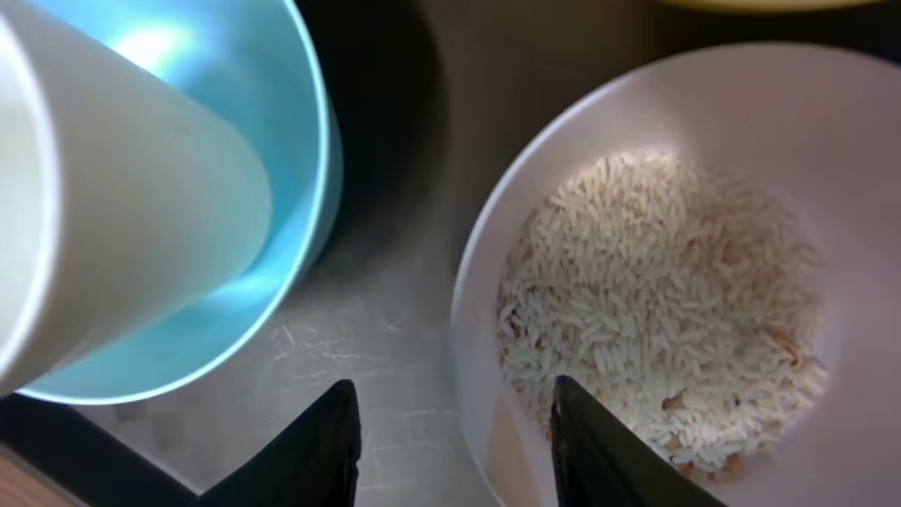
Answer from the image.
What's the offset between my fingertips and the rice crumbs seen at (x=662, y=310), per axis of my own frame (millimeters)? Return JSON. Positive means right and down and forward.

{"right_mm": 63, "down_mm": -1, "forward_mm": 42}

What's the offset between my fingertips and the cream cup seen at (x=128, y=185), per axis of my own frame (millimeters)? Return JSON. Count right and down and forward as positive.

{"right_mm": -53, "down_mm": -50, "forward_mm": 1}

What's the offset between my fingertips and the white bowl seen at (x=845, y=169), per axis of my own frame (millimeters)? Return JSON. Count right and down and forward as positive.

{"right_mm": 103, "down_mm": -42, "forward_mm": 44}

